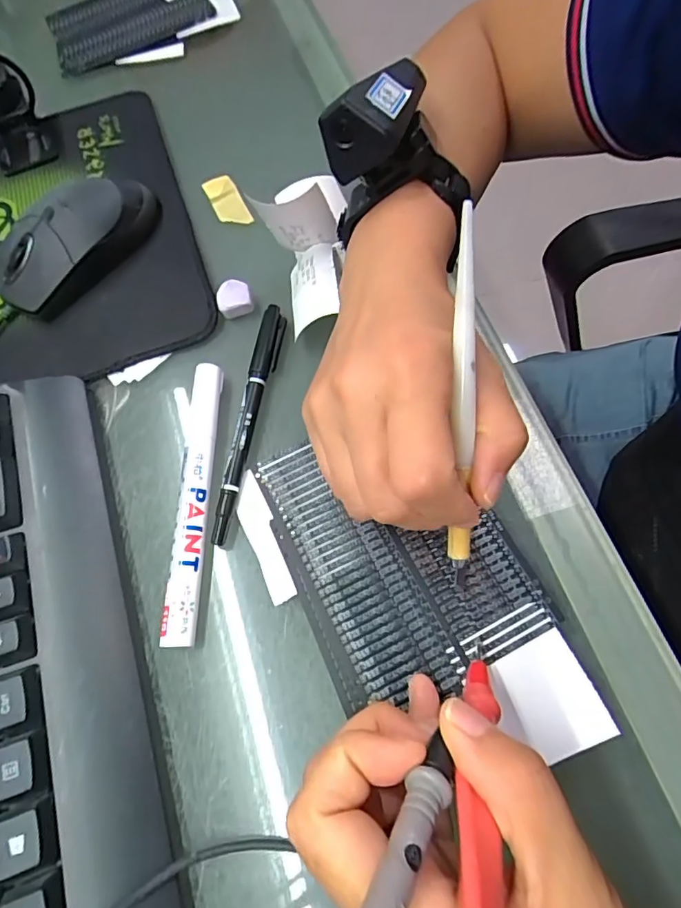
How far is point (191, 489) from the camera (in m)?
0.246
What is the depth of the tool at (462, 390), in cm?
20.2
